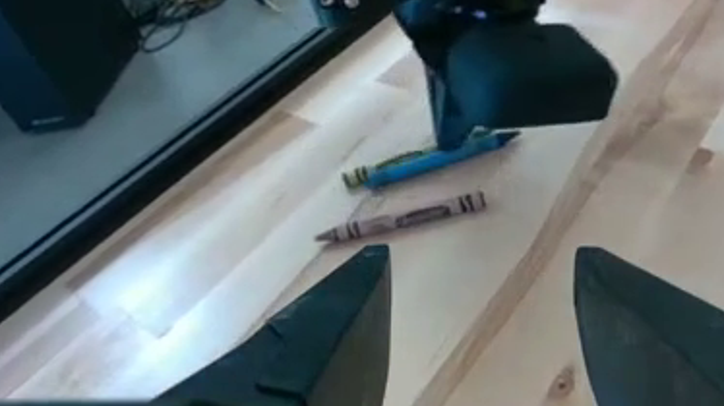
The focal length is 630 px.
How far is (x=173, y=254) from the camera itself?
1.214 ft

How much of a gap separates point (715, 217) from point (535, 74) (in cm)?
12.4

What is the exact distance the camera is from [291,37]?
7.851 feet

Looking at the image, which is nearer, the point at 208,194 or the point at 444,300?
the point at 444,300

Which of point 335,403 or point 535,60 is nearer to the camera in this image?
point 335,403

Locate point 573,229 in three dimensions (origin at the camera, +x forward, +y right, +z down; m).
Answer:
(0.299, 0.104, 0.013)

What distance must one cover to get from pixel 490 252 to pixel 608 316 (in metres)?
0.219

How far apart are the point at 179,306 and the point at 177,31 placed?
2.619 m

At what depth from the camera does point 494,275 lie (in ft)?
0.962

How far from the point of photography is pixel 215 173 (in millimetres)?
416

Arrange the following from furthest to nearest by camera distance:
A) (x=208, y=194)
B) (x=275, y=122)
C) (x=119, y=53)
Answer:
1. (x=119, y=53)
2. (x=275, y=122)
3. (x=208, y=194)

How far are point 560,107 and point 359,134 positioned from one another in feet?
0.607

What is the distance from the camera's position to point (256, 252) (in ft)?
1.152

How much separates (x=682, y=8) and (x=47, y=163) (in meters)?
2.191

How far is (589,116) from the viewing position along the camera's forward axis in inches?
9.48

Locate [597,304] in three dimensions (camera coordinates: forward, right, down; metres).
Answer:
(0.091, 0.035, 0.015)

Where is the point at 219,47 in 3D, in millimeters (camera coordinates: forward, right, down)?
(2518, -557, -620)

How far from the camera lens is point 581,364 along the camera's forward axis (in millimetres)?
249

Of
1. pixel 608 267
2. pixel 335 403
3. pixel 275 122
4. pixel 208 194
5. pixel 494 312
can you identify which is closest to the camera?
pixel 335 403

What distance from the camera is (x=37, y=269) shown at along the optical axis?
379 millimetres

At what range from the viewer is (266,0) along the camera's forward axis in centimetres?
270.5

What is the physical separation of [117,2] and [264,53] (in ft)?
2.367

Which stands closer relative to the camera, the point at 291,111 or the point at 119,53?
the point at 291,111
